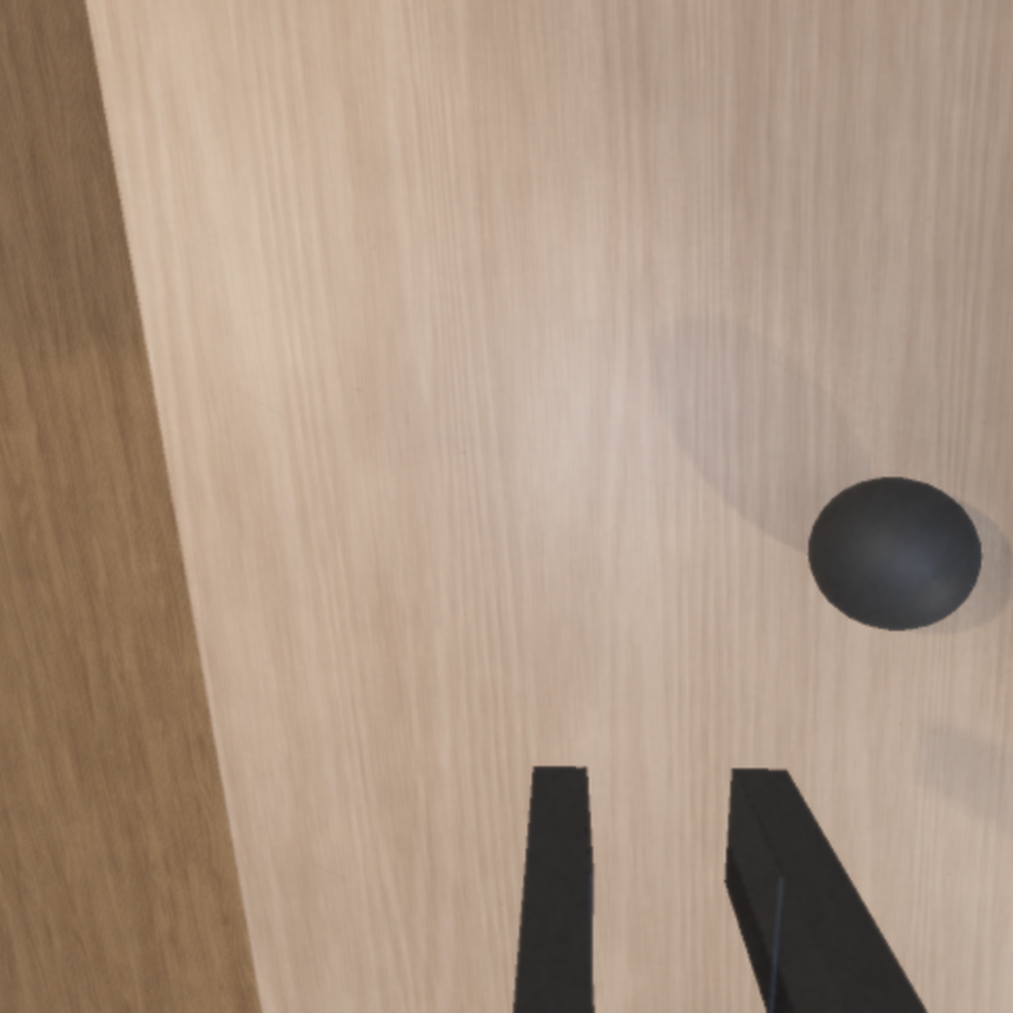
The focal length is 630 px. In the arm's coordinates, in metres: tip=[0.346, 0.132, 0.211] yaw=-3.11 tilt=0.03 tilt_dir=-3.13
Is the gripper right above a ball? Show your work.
Ball: pixel (895, 553)
Spot straight below the gripper: (585, 548)
Gap right in the picture ≈ 0.099 m
Gap up in the picture ≈ 0.013 m
Picture right, in the arm's axes = (cos(yaw), sin(yaw)) = (cos(-3.11), sin(-3.11)) = (-1.000, -0.032)
Picture up, in the arm's axes = (-sin(yaw), cos(yaw)) = (0.032, -1.000)
Move = gap right × picture right + gap up × picture up = 0.099 × (-1.000, -0.032) + 0.013 × (0.032, -1.000) = (-0.099, -0.016) m
New position = tip + move = (0.346, 0.132) + (-0.099, -0.016) = (0.247, 0.116) m
Length of the move = √((-0.099)² + (-0.016)²) = 0.100 m
Lined up (within 0.02 m)? 0.100 ≥ 0.02, so no
